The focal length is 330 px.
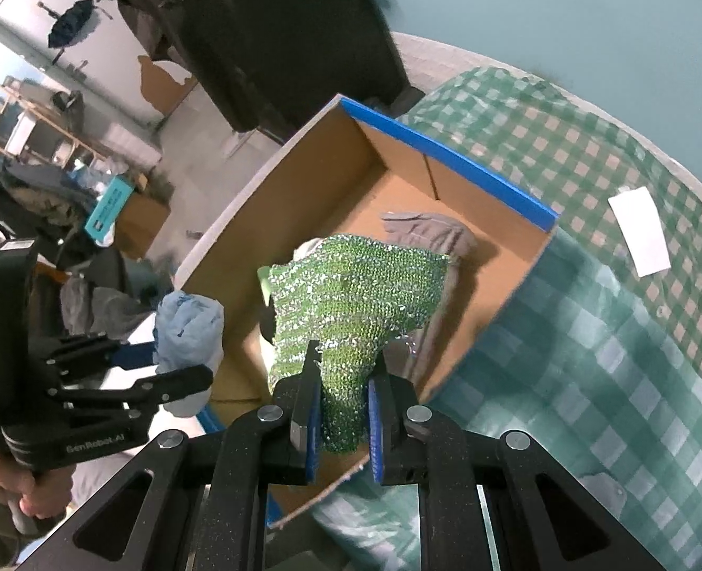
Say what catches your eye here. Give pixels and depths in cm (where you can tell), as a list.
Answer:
- green checked cloth (620, 350)
- sparkly green cloth (357, 298): 11.3 cm

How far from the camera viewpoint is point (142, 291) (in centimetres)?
143.2

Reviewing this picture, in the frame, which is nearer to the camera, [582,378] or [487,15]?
[582,378]

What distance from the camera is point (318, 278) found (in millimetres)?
118

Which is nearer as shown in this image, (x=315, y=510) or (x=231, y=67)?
(x=315, y=510)

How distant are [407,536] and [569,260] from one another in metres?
0.313

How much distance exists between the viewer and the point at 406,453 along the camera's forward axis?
68mm

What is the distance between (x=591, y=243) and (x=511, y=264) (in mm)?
432

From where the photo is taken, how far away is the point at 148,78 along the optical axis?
5.888 feet

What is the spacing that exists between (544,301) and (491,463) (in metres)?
0.252

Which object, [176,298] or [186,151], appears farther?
[186,151]

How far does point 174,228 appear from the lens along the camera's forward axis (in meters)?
1.635

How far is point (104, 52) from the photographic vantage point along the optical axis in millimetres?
1371

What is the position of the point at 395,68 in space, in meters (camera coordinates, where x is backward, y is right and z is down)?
(-0.950, 0.160, -0.757)

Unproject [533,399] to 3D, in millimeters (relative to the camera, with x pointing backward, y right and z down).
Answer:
(-248, 165, 104)

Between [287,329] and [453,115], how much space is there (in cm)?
78.5

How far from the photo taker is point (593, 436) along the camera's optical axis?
214mm

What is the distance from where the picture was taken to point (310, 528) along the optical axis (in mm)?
289
